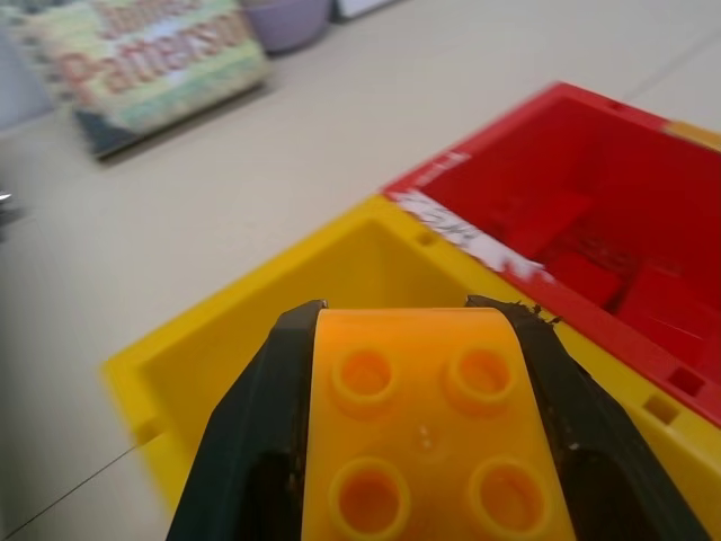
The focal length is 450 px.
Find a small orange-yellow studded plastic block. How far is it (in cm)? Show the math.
Position in the image: (429, 450)
Endpoints: (310, 424), (541, 424)
Apparent span = 541 − 310 = 231 px
Physical span ≈ 3.4 cm
Distance from the camera = focal length × physical span / apparent span = 450 × 3.4 / 231 = 6.6 cm
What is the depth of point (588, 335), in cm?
12.6
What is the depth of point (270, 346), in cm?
7.6
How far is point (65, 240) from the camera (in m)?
0.32
